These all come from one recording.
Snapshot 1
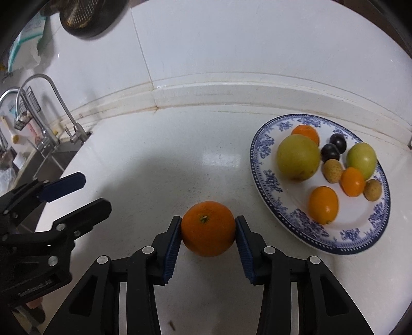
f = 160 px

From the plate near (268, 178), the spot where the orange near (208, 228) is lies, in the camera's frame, 6 centimeters to the left, 3 centimeters down and 6 centimeters back.
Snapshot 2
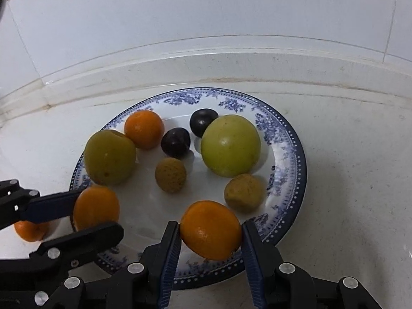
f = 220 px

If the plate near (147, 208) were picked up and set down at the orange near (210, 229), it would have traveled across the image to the right.
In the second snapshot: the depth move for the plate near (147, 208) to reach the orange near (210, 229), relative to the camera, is closer
